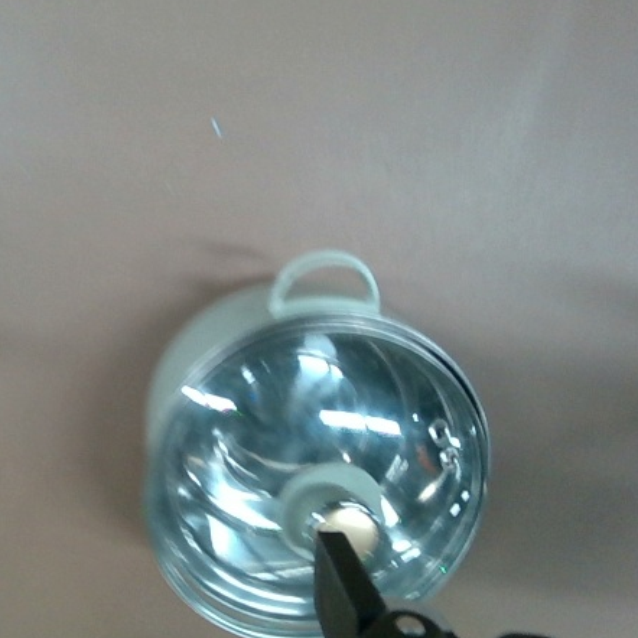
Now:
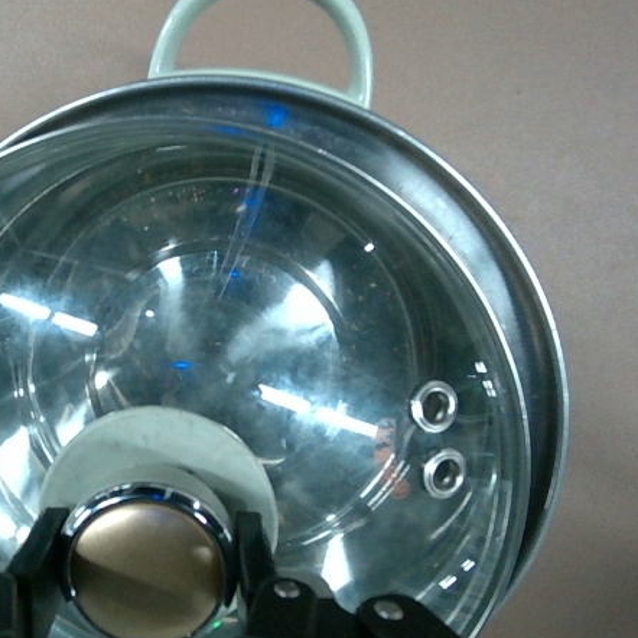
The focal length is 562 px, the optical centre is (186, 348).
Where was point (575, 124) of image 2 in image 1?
[471, 246]
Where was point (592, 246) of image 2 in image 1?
[491, 309]
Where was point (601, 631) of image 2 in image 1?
[531, 523]
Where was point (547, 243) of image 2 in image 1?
[467, 312]
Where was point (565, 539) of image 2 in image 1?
[503, 474]
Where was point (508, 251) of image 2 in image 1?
[456, 368]
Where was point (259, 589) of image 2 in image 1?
on the gripper
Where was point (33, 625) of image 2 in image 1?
on the gripper
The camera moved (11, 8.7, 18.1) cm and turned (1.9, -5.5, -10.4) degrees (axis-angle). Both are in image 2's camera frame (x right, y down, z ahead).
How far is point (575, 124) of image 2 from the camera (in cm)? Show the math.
Same point in image 1: (471, 246)
Lens distortion: small
With the camera's turn undone = (471, 246) rotated by (-1.9, 5.5, 10.4) degrees = (554, 321)
Disparity in y = 321 - 124 = 197 px
Pixels from centre = 321 - 348 = -27 px
Depth = (focal length * move down - pixels from centre * move ahead) / disparity = (562 * 8.7 - (-27) * 18.1) / 197 = (4889.4 - (-488.7)) / 197 = 5378.1 / 197 = 27.3 cm
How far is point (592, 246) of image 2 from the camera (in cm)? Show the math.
Same point in image 1: (491, 309)
Lens distortion: small
With the camera's turn undone = (491, 309) rotated by (-1.9, 5.5, 10.4) degrees = (565, 390)
Disparity in y = 390 - 246 = 144 px
Pixels from centre = 390 - 348 = 42 px
Depth = (focal length * move down - pixels from centre * move ahead) / disparity = (562 * 8.7 - 42 * 18.1) / 144 = (4889.4 - 760.2) / 144 = 4129.2 / 144 = 28.7 cm
